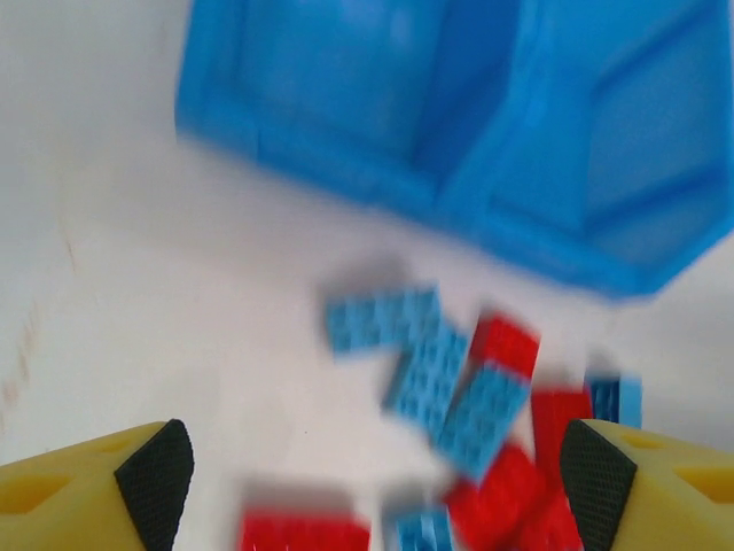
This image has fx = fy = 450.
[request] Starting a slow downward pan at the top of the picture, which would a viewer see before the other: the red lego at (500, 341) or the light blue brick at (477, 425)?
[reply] the red lego
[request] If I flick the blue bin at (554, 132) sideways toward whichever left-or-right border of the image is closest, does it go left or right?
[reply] right
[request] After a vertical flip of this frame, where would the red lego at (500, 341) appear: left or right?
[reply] right
